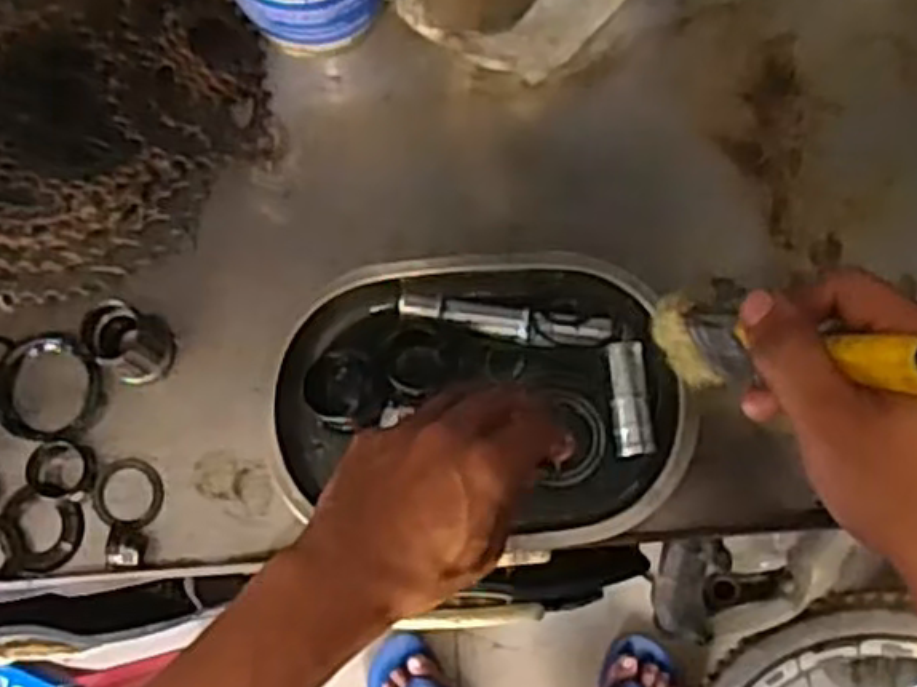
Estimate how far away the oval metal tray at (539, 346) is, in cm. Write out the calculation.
Edges: (273, 413), (697, 416)
Actual size: about 22.5 cm
Apparent size = sqrt((697 - 273)^2 + (416 - 413)^2) = 424 px
Focal length: about 1060 px
Distance from the camera = focal length * actual size / apparent size = 1060 * 22.5 / 424 = 56.2 cm
